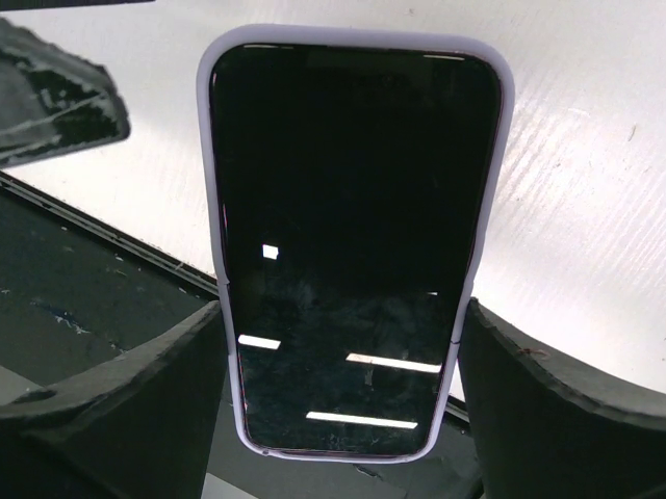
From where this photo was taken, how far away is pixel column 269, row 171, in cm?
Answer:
12.0cm
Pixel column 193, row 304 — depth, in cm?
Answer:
28.5cm
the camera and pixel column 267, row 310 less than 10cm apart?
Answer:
nope
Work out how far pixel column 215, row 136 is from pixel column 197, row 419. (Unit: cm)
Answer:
7.1cm
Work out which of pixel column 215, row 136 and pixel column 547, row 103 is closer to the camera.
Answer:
pixel column 215, row 136
